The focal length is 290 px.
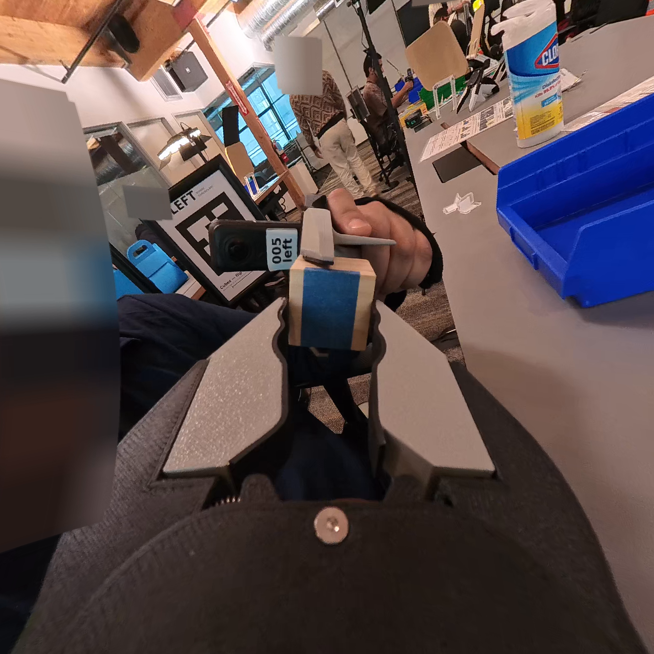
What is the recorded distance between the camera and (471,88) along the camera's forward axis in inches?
46.39

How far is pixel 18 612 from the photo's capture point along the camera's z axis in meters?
0.191

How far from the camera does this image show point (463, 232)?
518 millimetres

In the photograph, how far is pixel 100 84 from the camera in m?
3.767

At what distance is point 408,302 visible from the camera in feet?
5.713

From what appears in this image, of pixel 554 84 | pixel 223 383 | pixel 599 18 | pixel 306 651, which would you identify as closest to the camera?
pixel 306 651

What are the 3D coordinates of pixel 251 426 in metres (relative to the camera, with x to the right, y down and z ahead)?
(-0.019, 0.025, 0.071)

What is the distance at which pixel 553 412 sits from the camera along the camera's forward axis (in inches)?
9.26

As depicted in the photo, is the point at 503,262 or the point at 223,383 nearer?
the point at 223,383

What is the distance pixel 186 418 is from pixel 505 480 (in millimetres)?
76

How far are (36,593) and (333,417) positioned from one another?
123.4cm

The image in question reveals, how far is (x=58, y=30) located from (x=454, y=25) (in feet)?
14.684

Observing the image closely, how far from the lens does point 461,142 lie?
0.946 m

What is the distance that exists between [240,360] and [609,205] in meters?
0.518

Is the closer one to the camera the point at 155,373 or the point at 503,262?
the point at 155,373

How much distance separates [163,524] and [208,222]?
2.557 ft

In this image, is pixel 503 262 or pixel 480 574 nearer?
pixel 480 574

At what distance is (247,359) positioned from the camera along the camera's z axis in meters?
0.094

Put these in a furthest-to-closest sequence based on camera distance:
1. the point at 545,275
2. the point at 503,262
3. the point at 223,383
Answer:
the point at 503,262 > the point at 545,275 > the point at 223,383

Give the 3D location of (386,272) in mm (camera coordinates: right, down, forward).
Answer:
(45, -41, 219)

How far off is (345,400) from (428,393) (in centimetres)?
53.9

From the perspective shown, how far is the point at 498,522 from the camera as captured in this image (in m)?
0.053

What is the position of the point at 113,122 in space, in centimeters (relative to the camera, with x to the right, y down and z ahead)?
(-276.1, -262.9, 373.8)
